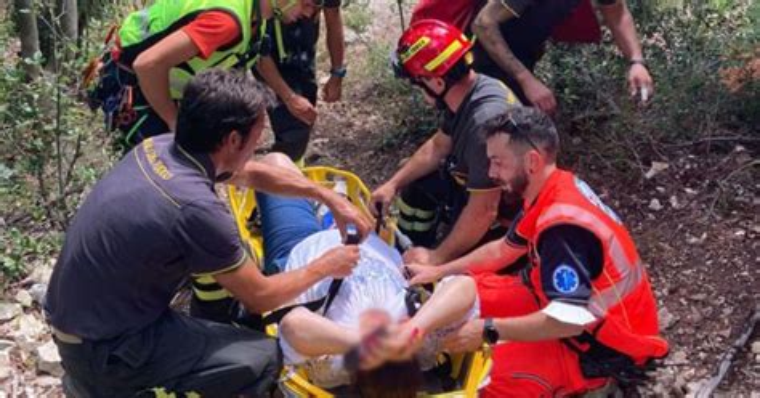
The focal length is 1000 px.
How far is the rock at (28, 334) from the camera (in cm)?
438.3
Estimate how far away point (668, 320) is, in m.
4.242
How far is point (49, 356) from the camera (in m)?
4.133
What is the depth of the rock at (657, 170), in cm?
501.2
